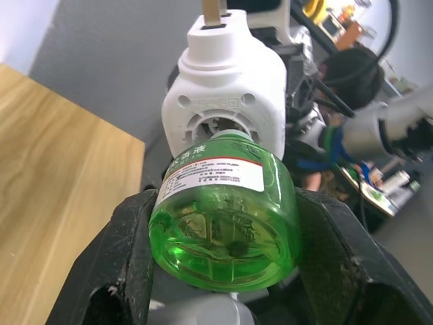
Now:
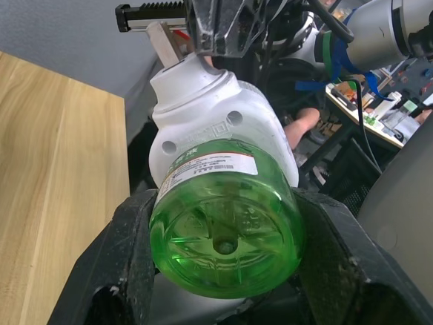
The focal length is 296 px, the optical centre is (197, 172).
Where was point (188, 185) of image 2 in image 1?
moved
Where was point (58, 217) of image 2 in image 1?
[69, 242]
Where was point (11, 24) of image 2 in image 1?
[61, 66]
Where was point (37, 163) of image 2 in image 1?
[60, 191]
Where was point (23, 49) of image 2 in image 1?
[66, 87]
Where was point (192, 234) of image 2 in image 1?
moved
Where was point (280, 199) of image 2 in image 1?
moved
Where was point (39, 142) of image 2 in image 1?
[66, 172]
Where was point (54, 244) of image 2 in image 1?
[61, 266]
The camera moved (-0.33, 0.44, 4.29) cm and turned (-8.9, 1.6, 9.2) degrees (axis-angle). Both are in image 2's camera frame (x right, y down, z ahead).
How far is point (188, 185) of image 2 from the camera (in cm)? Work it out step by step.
Same point in image 1: it moved, so can't triangulate
Depth by eye ≈ 8.0 cm
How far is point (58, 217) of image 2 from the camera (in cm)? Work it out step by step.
Same point in image 1: (69, 242)
Lens distortion: small
Without the rotation = (69, 242) rotated by (8.9, -1.6, -9.2) degrees = (72, 215)
Parallax in x = 72 − 58 = 14 px
Pixels from centre = 72 − 197 = -125 px
Depth = (focal length × move right − pixels from centre × move ahead) / parallax = (296 × (-0.33) − (-125) × 4.29) / 14 = (-97.68 − (-536.25)) / 14 = 438.57 / 14 = 31.3 cm
